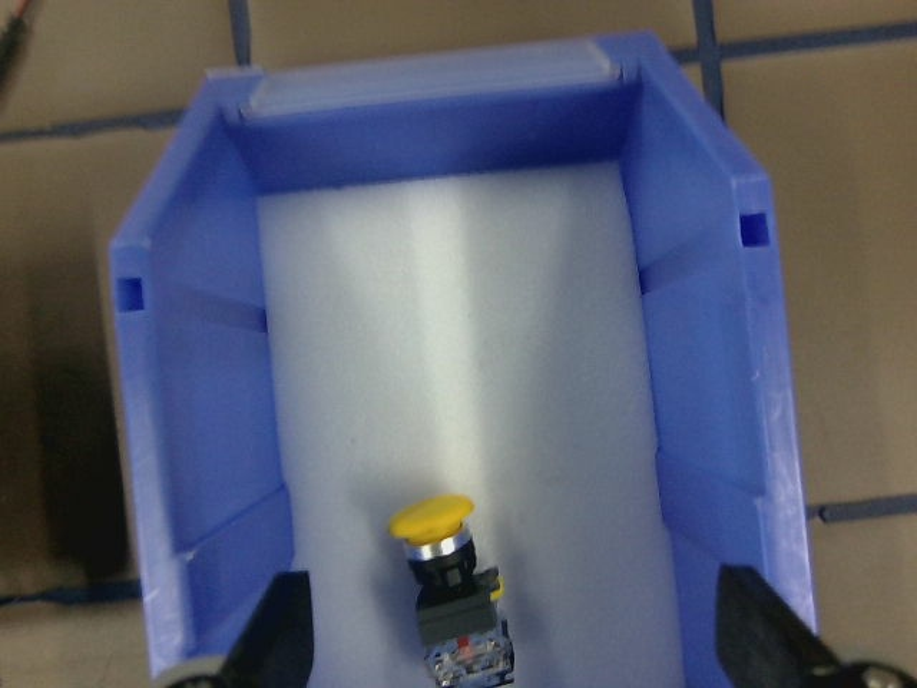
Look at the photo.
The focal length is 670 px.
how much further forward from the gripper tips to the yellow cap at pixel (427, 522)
0.11m

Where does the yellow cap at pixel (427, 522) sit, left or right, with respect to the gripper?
Left

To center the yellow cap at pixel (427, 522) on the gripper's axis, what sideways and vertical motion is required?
Left: 0.03m, down: 0.03m

